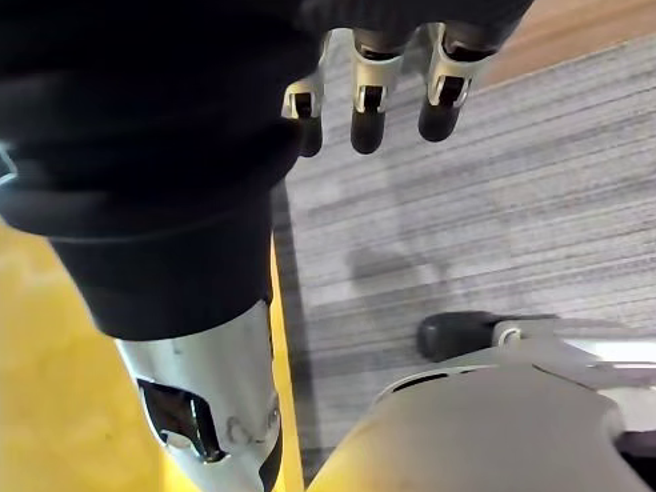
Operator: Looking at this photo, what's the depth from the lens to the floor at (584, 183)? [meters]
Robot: 0.57 meters
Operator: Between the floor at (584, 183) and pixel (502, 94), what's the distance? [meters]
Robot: 0.17 meters
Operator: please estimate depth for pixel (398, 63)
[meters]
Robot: 0.15 meters
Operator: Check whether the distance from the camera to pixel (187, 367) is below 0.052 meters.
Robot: no
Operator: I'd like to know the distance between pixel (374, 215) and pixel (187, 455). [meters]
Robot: 0.59 meters
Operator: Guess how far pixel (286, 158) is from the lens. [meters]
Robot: 0.06 meters
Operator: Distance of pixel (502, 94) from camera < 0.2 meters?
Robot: no
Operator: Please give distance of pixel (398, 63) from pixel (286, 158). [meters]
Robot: 0.10 meters
